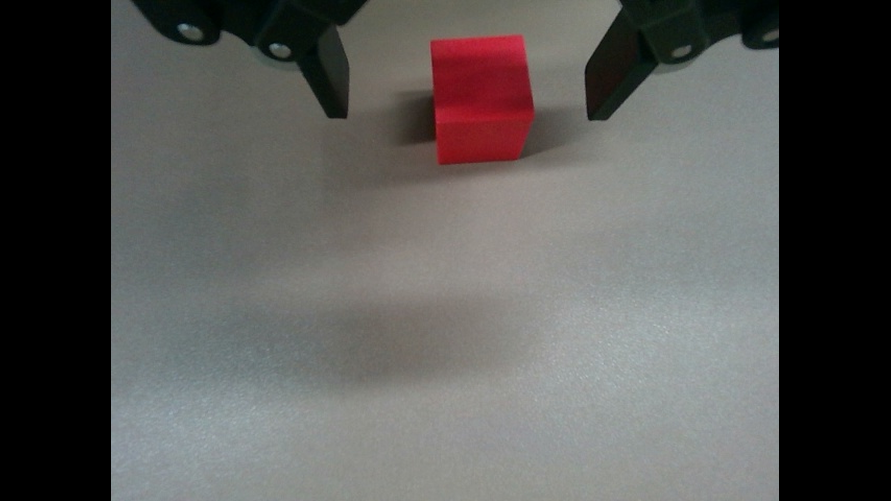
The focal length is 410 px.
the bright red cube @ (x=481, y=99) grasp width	1.3 in
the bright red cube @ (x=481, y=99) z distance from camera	5.3 in
